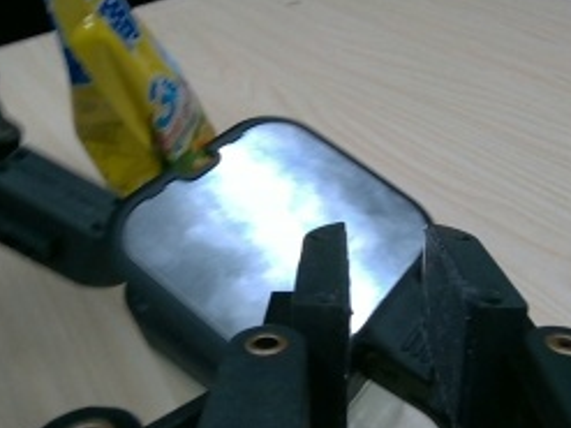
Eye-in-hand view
1. Tell me whether the raised black lid located at (269,216) is closer to the camera than the spot at pixel (405,299).
a: Yes b: No
b: No
2. Tell me whether the spot at pixel (553,341) is closer to the camera than the spot at pixel (320,84).
a: Yes b: No
a: Yes
3. Tell me whether the spot at pixel (151,135) is closer to the camera than the spot at pixel (336,241).
a: Yes b: No
b: No
